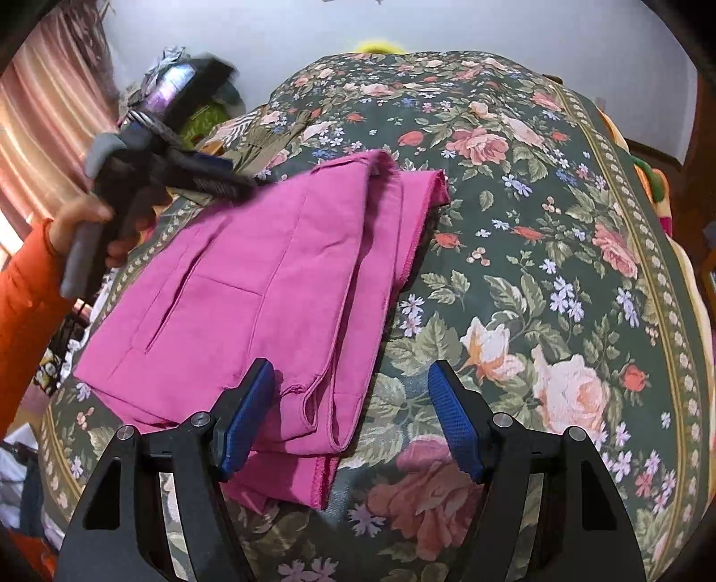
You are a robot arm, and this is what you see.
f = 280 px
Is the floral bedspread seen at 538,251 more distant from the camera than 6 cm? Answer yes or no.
yes
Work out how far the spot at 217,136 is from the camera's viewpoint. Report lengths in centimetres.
85.7 cm
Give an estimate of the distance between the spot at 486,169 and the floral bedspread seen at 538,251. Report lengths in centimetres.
9.9 cm
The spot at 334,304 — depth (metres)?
0.132 m
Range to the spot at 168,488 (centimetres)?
10.6 cm
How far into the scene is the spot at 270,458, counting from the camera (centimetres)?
10.5 cm
